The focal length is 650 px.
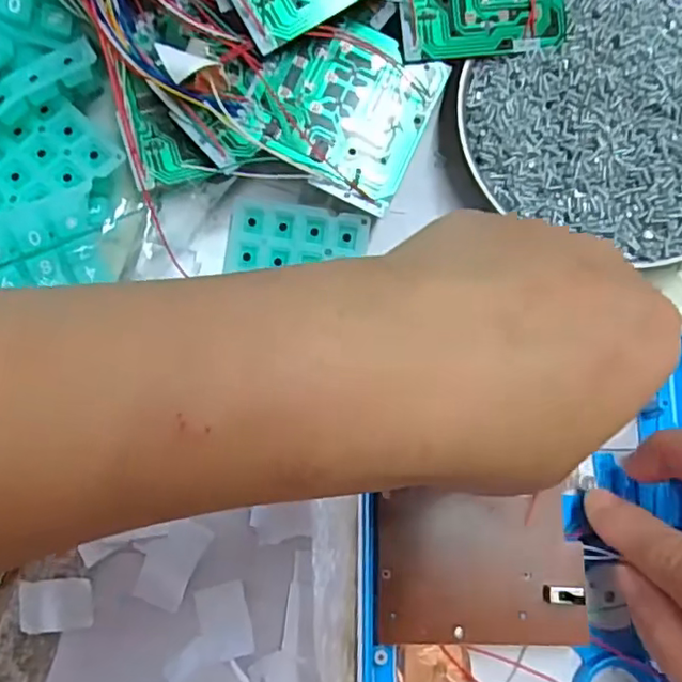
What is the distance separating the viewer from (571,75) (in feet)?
0.927

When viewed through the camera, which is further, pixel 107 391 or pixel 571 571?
pixel 571 571

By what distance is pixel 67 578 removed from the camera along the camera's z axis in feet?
0.898

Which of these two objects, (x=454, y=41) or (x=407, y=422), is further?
(x=454, y=41)

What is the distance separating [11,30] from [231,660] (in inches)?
10.64

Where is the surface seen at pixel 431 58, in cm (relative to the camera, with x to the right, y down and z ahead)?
(3.8, -12.0, 27.8)

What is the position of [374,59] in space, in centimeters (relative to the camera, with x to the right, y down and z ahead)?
(1.4, -11.9, 27.6)

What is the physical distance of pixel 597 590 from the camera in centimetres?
24.2

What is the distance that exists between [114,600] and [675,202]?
0.286m

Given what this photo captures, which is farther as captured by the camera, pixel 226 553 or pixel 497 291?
pixel 226 553

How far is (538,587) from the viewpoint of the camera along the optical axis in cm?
23.4

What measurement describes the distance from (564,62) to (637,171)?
0.057 metres

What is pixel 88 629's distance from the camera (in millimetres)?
270

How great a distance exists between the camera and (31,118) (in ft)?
0.875

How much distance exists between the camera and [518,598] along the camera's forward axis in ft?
0.768

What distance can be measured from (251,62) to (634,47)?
163mm

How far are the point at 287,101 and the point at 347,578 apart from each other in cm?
19.0

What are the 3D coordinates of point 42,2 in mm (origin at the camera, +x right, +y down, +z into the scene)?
(-120, -136, 262)

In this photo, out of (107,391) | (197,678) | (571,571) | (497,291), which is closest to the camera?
(107,391)

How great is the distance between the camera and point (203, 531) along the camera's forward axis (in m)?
0.275

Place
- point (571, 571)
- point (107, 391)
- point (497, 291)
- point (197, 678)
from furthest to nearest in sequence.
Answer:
point (197, 678), point (571, 571), point (497, 291), point (107, 391)

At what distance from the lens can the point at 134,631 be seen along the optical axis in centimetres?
27.0

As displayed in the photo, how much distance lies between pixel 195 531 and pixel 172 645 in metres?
0.046
